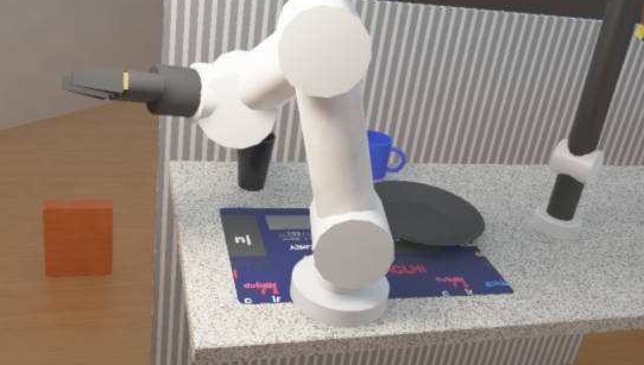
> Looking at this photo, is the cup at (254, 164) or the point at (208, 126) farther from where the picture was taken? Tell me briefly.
My answer is the cup at (254, 164).
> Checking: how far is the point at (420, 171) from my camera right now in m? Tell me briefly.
It's roughly 1.40 m from the lens.
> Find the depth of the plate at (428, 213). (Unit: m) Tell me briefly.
Approximately 1.22 m.
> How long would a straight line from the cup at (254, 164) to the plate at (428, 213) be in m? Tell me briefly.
It comes to 0.34 m.
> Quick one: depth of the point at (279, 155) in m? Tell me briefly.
1.55 m or so.
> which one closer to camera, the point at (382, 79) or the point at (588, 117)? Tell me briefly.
The point at (588, 117) is closest.
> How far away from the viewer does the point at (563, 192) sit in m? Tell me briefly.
It's 1.18 m away.
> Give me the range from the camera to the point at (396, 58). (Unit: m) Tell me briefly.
The camera is 1.52 m from the point at (396, 58).
